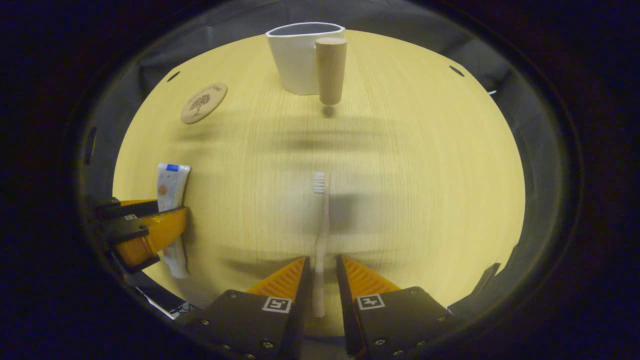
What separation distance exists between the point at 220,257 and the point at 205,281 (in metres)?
0.069

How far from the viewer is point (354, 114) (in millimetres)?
169

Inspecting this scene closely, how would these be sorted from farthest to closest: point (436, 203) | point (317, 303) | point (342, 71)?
1. point (436, 203)
2. point (317, 303)
3. point (342, 71)

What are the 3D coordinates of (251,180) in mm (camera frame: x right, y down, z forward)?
(-73, -4, 158)

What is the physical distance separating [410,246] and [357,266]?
73 mm

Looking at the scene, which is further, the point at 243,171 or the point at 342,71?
the point at 243,171

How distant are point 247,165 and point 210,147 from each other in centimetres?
6.8

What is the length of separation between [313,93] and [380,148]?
0.373 feet

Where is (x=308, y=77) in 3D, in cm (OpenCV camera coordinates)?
(-1.4, -13.7, 14.4)

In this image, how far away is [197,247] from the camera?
14.4 centimetres

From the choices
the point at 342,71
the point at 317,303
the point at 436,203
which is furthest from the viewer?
the point at 436,203

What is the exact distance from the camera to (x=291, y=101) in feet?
0.569

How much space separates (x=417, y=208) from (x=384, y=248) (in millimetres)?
61

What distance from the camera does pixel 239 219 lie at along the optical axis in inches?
5.96

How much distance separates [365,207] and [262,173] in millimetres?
112

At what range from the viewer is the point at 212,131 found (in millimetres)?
169

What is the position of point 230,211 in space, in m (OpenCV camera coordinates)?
(-0.099, 0.034, 0.153)

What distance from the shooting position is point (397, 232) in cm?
14.8

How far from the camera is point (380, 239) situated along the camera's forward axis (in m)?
0.147

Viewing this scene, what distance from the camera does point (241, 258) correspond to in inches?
5.68

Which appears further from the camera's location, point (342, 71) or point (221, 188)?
point (221, 188)

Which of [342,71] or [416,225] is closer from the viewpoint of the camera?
[342,71]

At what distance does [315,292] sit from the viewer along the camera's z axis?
0.133 meters
